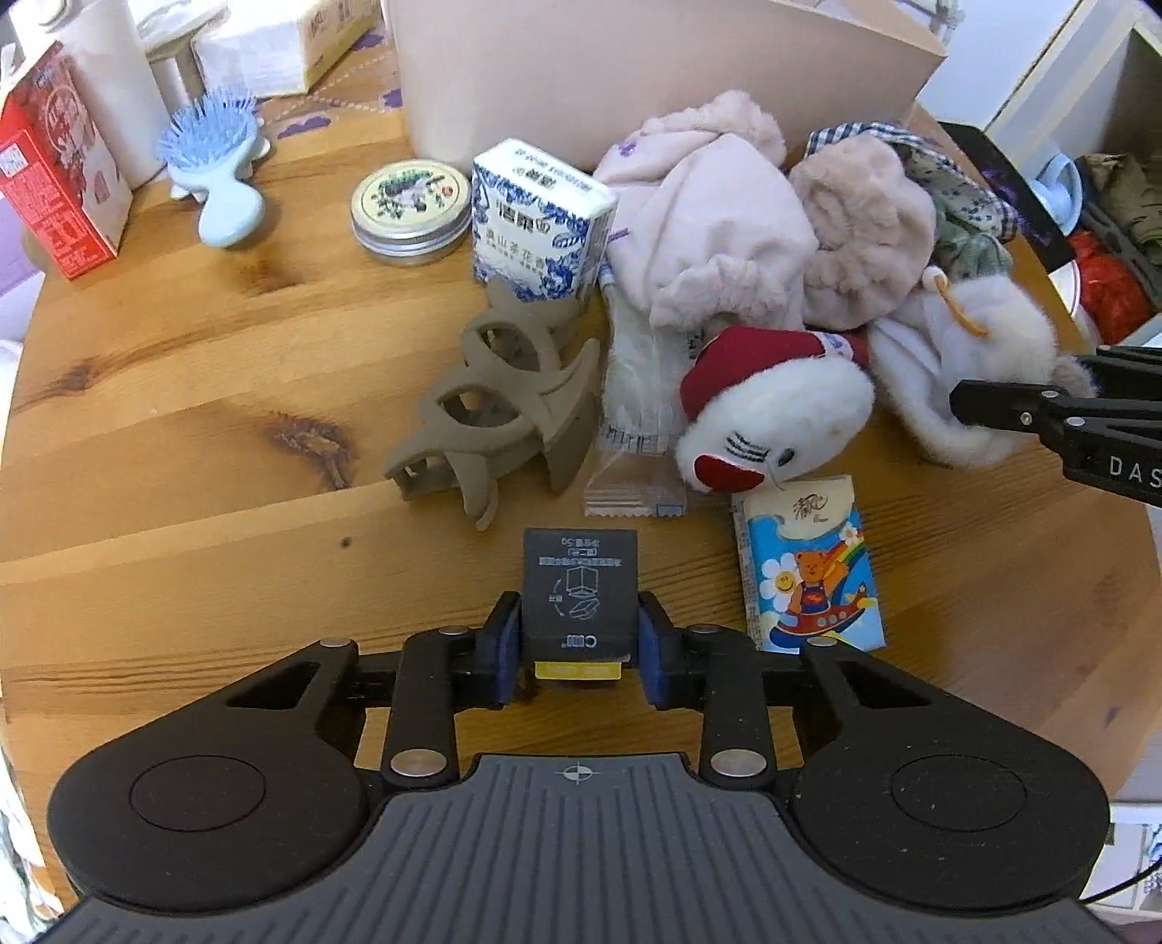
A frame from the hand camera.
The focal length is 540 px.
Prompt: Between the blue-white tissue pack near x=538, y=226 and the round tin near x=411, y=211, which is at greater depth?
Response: round tin

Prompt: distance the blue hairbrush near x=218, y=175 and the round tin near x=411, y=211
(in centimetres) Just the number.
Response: 12.1

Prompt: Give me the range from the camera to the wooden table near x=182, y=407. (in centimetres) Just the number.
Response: 18.2

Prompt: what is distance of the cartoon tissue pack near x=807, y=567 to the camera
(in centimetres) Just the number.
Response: 16.6

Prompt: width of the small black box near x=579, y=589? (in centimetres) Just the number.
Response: 2.9

